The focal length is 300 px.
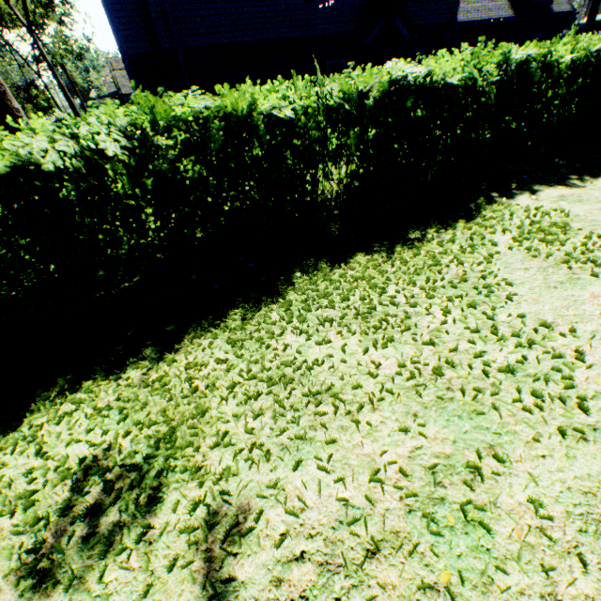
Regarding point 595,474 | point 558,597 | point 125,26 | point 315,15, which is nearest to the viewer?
point 558,597

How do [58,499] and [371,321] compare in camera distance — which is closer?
[58,499]

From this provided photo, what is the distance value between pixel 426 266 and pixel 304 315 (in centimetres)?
199

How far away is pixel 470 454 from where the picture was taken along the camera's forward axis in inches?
93.8

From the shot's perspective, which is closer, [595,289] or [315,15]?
[595,289]

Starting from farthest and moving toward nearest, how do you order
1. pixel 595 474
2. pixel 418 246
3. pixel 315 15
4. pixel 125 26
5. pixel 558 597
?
1. pixel 315 15
2. pixel 125 26
3. pixel 418 246
4. pixel 595 474
5. pixel 558 597

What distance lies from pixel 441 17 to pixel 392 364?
67.5 ft

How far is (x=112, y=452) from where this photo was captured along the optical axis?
2873 mm

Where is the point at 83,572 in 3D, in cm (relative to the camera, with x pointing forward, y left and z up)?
(218, 157, -197)

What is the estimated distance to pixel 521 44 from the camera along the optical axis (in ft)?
61.4

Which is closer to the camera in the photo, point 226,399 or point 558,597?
point 558,597

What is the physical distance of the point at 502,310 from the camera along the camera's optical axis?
3607mm

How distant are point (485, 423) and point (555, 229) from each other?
4000 mm

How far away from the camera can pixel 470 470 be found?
2301 millimetres

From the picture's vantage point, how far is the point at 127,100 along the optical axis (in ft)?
141

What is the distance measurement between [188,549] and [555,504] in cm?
260

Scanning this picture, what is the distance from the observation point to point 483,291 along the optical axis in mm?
3920

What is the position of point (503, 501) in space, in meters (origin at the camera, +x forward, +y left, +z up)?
(2.12, -1.43, -1.42)

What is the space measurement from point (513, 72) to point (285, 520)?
962 centimetres

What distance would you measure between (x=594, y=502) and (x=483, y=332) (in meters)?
1.66

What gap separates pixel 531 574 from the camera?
1.82 meters

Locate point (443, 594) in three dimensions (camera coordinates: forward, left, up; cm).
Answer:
(179, -85, -175)

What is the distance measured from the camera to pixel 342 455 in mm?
2500
